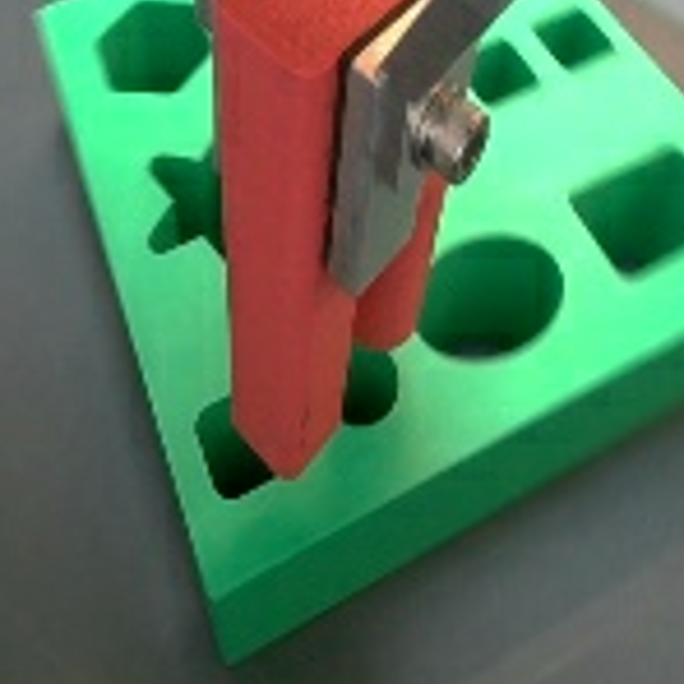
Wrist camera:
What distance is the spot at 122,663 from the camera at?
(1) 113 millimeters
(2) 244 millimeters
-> 2
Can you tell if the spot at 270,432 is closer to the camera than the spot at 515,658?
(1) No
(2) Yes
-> 2
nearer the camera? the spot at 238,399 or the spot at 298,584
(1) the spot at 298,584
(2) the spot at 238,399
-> 2
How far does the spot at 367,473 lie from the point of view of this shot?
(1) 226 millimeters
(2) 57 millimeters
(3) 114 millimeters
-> 1
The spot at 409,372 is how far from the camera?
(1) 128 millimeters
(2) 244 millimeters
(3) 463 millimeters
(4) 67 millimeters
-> 2
